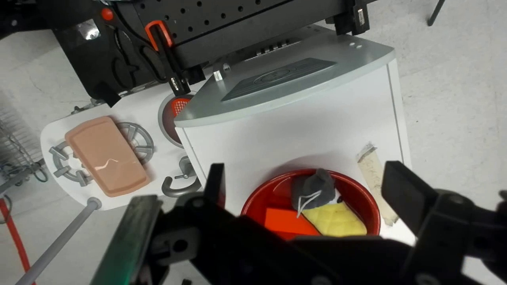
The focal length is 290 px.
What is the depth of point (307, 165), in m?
0.363
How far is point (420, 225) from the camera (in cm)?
13.0
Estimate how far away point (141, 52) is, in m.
0.443
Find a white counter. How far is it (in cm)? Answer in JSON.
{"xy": [142, 109], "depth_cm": 75.8}
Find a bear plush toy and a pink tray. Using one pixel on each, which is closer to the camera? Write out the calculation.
Bear plush toy: at (316, 187), depth ≈ 28.6 cm
Pink tray: at (107, 154), depth ≈ 78.6 cm
Depths: 28.6 < 78.6
Closer: bear plush toy
